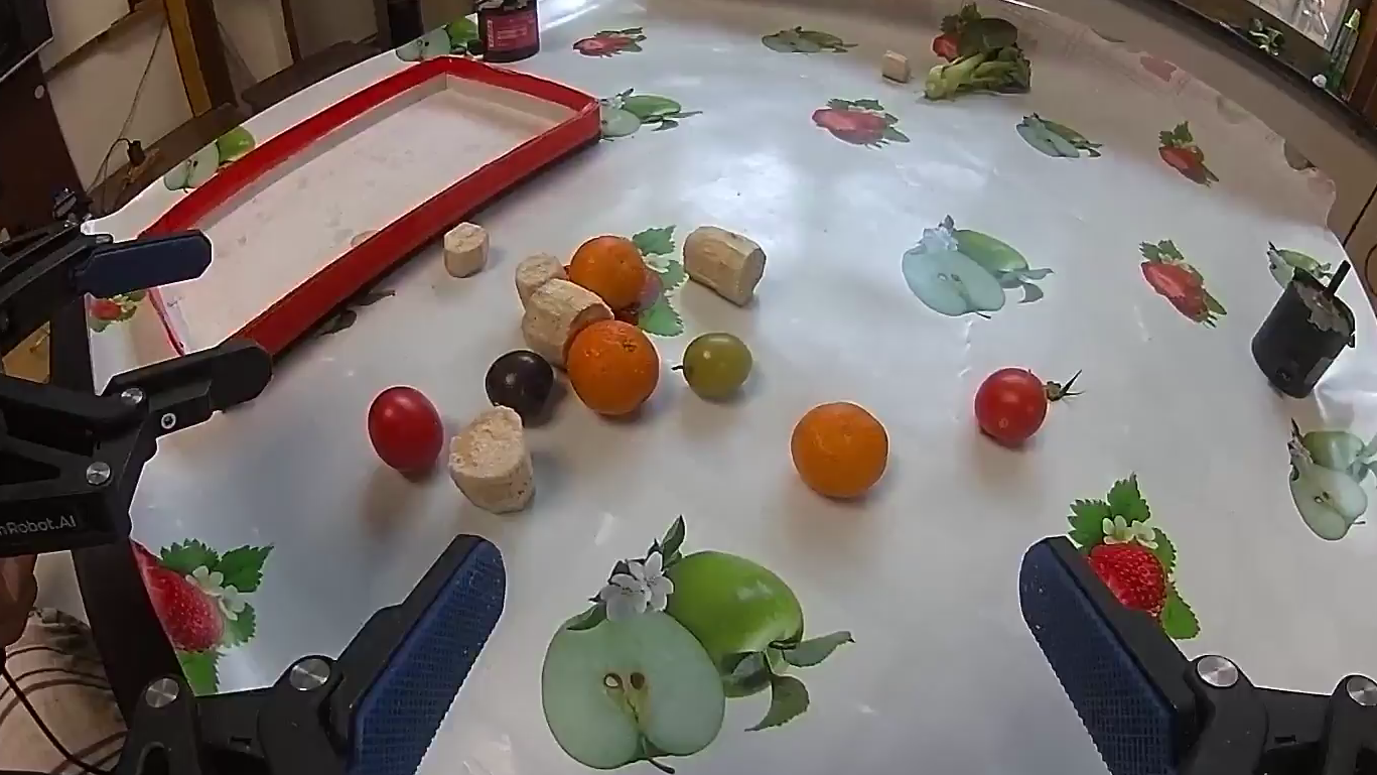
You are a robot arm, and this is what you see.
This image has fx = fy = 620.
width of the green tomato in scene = 2.7 centimeters
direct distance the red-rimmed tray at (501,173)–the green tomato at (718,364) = 18.8 centimeters
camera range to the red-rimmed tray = 32.2 centimeters
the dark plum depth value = 22.5 centimeters
